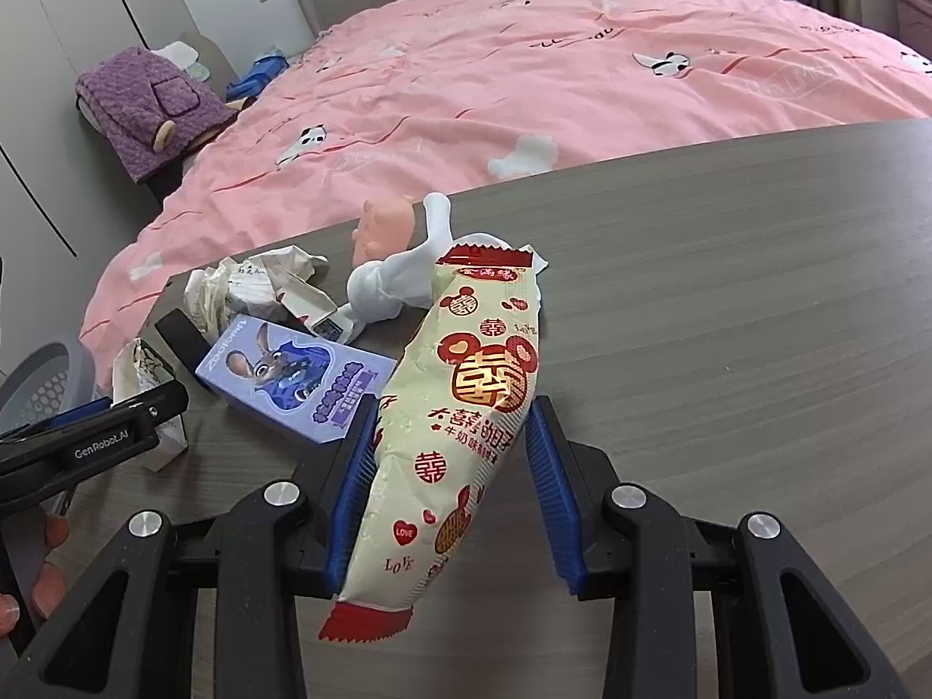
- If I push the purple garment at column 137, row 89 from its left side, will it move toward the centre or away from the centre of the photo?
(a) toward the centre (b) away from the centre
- (a) toward the centre
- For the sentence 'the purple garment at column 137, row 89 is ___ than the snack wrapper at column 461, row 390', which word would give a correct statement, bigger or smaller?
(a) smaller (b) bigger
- (b) bigger
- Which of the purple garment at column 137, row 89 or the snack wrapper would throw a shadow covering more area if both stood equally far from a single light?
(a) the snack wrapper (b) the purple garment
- (b) the purple garment
